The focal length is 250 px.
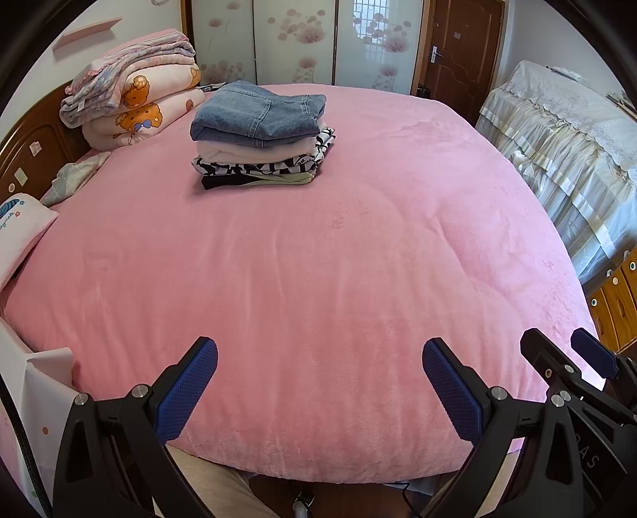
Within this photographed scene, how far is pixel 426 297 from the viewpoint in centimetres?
34.2

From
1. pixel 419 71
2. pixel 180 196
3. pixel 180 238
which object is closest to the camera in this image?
pixel 180 238

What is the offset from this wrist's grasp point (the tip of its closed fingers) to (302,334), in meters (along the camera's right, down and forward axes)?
(-0.019, 0.047, 0.177)

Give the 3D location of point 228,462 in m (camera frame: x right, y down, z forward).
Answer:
(-0.106, 0.229, 0.212)

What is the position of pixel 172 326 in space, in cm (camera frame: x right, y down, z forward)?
(-21.1, 8.0, 30.5)

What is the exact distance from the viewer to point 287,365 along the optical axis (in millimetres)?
282

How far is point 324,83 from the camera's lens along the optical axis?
1706 millimetres

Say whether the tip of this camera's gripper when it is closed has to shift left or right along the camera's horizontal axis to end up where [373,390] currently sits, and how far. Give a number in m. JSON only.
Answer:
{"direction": "right", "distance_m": 0.067}

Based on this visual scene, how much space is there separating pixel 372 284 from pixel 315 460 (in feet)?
0.828

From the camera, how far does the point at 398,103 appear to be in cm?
103.3

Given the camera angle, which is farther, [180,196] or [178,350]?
[180,196]

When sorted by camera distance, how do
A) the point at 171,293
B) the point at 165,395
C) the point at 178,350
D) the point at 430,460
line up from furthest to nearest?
the point at 171,293 > the point at 178,350 > the point at 430,460 > the point at 165,395

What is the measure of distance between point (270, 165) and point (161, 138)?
68.5cm

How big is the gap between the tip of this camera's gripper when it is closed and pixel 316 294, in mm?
214

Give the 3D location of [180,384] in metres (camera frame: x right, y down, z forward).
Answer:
(-0.049, 0.041, 0.071)

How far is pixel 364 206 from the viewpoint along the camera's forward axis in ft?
1.527

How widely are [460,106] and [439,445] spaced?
3.222 metres

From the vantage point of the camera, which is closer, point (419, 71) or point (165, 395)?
point (165, 395)

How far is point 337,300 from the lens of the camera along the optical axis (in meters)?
0.338

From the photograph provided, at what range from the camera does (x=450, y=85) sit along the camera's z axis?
1882 millimetres

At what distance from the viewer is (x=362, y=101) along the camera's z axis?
39.41 inches

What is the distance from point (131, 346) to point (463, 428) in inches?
15.70

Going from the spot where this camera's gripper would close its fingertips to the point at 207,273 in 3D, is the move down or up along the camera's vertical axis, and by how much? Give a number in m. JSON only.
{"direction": "up", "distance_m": 0.030}

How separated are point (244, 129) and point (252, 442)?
511mm

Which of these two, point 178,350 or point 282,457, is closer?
point 282,457

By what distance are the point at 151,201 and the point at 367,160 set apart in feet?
1.851

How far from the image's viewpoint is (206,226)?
433mm
